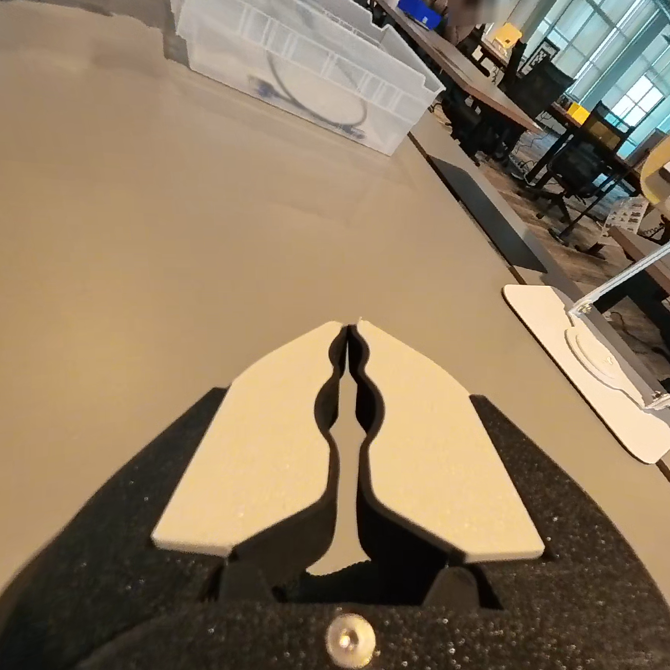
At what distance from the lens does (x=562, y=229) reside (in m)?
4.30

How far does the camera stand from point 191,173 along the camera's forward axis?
325 millimetres

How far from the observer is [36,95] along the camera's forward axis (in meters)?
0.30

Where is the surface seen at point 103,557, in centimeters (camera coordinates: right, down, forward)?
(-3.4, 3.3, 6.1)

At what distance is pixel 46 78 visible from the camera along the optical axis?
1.033 ft

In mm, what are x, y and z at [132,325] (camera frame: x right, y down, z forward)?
(-101, -4, 212)

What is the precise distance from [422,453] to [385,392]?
0.02 m

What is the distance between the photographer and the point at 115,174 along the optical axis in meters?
0.28

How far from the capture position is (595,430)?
36.6cm

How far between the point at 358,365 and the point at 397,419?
0.03 m

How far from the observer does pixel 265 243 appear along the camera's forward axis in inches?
12.25

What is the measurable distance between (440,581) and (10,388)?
182mm

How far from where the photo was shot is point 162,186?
296 millimetres

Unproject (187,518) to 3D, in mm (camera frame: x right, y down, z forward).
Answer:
(-24, 30, 67)

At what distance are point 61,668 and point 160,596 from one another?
12mm

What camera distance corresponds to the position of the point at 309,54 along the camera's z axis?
17.62 inches
